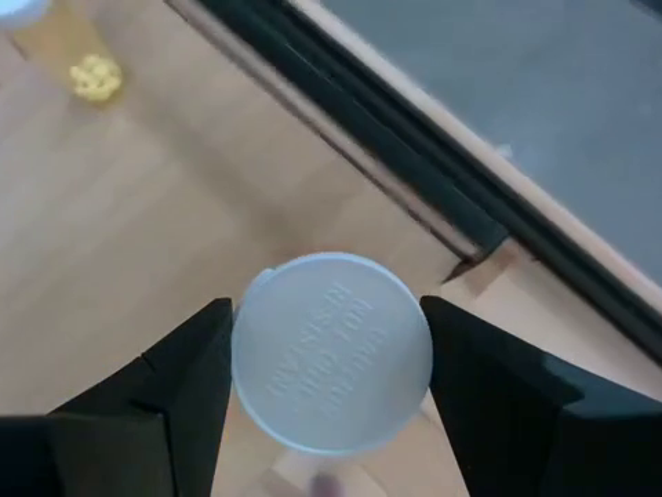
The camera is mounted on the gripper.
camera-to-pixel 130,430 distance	1.9 inches.
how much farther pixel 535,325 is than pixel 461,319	8.6 inches.
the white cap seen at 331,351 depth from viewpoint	4.0 inches.
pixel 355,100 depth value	7.3 inches.
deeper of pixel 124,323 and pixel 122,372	Pixel 124,323.
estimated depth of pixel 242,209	7.0 inches.
